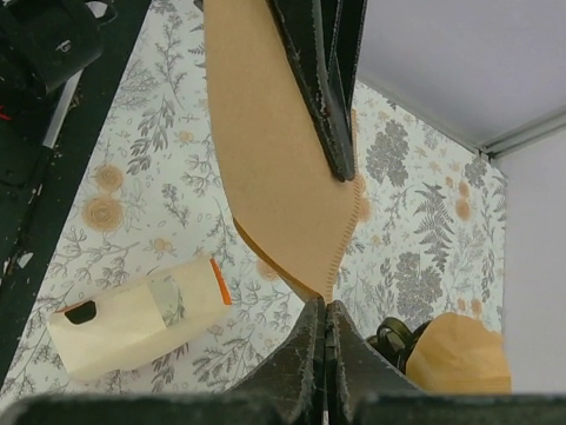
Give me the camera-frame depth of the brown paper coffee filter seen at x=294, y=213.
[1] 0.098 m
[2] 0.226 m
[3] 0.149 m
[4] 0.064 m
[3]
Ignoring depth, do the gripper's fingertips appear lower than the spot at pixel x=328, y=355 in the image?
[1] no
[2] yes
[1]
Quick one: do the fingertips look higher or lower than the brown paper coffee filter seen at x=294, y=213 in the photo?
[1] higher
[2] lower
[2]
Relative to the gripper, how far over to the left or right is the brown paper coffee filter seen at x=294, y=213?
left 0.009 m
